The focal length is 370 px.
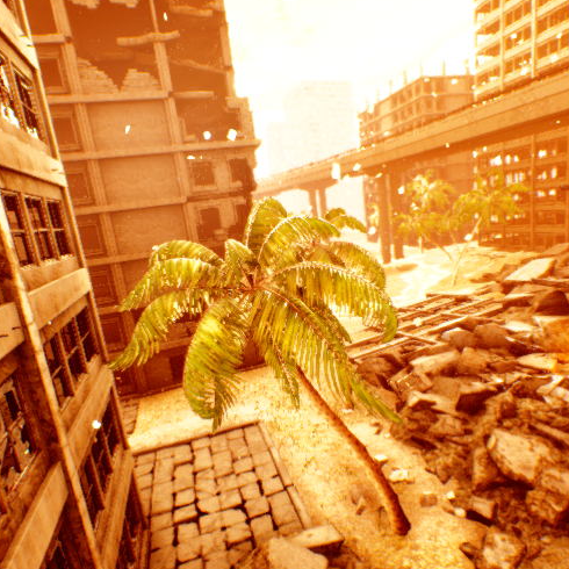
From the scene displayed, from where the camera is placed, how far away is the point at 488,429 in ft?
47.0

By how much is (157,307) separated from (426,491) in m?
10.8

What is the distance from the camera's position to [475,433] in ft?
47.8

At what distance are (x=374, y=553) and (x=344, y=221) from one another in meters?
14.0

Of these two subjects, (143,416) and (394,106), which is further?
(394,106)

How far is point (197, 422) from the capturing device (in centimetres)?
2003

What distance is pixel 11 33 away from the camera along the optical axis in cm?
836

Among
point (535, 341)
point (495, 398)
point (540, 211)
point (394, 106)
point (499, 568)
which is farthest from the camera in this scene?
point (394, 106)

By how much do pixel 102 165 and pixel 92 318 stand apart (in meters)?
15.0

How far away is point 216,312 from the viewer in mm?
9761

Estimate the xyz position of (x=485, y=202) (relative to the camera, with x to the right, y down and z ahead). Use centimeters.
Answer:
(2234, -905, 4149)

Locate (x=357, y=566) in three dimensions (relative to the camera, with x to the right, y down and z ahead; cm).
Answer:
(207, 805, 1052)

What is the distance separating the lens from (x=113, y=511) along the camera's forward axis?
9.38 m

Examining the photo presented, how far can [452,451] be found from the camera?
569 inches

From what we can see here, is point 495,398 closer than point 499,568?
No

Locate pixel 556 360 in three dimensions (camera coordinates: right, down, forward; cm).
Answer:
(1453, 407, 1987)

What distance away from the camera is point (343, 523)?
41.0 feet

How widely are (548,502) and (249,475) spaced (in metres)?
10.3

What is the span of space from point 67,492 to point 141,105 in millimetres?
22131

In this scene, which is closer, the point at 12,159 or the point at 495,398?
the point at 12,159

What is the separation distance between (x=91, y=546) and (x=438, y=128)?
169 ft

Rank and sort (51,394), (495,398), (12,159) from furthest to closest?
1. (495,398)
2. (12,159)
3. (51,394)

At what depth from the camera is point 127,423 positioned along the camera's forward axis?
21.7 metres
